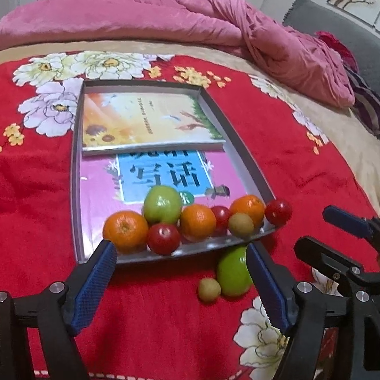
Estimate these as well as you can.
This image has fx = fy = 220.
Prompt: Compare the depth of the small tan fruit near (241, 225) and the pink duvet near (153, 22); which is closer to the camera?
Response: the small tan fruit

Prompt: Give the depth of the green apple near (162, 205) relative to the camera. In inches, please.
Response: about 7.6in

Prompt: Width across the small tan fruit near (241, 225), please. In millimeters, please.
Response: about 26mm

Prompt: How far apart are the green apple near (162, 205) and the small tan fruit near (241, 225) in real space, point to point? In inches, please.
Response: about 3.1in

